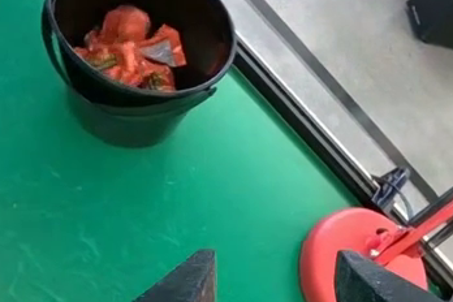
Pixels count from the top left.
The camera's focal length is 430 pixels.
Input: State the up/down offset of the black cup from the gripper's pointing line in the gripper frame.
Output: Up: 0.3 cm
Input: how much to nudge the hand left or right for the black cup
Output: Left: 9.6 cm
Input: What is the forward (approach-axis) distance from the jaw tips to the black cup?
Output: 23.7 cm
